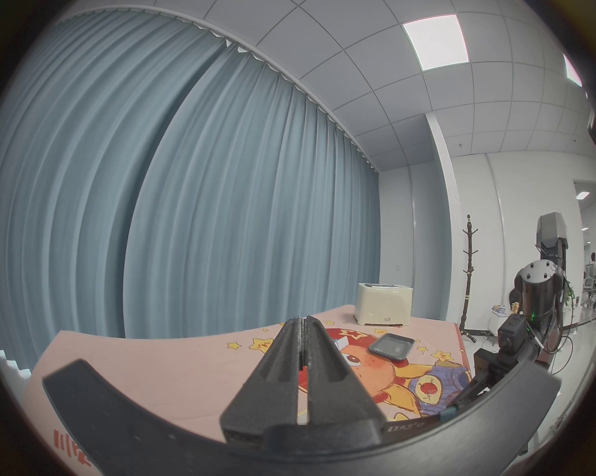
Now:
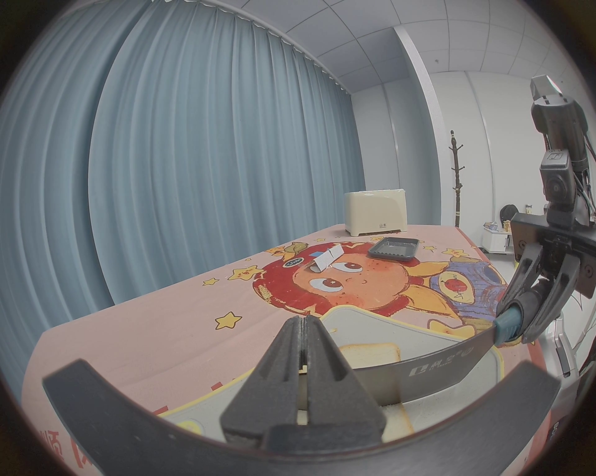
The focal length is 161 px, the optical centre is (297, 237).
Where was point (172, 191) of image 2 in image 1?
[207, 239]
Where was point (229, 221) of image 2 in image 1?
[249, 277]
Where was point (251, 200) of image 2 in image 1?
[273, 263]
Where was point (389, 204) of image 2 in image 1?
[396, 300]
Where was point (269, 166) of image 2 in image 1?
[295, 234]
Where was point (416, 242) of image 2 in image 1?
[412, 341]
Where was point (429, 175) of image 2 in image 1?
[443, 256]
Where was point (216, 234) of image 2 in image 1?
[234, 286]
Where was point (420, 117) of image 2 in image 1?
[440, 200]
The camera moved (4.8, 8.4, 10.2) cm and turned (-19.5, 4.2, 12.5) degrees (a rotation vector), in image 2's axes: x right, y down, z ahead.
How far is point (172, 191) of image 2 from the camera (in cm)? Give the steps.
Match in image 1: (207, 239)
Lens distortion: too large to triangulate
Depth by eye ≈ 66.9 cm
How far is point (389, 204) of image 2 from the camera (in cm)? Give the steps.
Match in image 1: (396, 300)
Lens distortion: too large to triangulate
Depth by eye ≈ 52.8 cm
